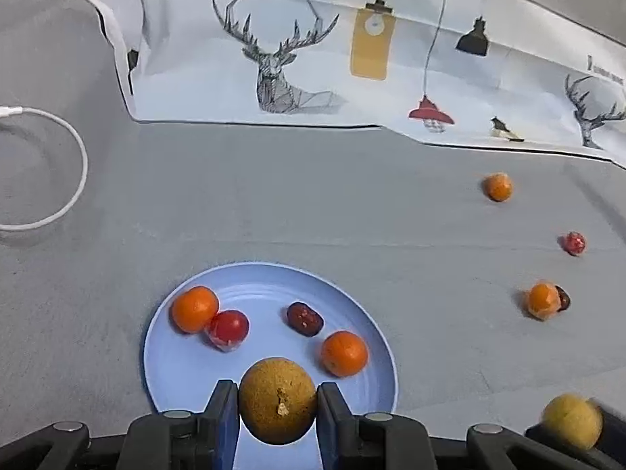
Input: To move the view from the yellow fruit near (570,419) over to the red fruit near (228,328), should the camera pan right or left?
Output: Left
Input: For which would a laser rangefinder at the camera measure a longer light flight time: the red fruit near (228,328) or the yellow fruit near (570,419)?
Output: The red fruit
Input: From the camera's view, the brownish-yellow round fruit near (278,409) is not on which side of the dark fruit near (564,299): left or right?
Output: Right
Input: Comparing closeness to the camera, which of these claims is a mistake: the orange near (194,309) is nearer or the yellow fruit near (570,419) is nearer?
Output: The orange is nearer
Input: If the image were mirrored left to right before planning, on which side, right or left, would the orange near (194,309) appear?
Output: Right
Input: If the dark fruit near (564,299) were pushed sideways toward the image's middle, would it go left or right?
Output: Left
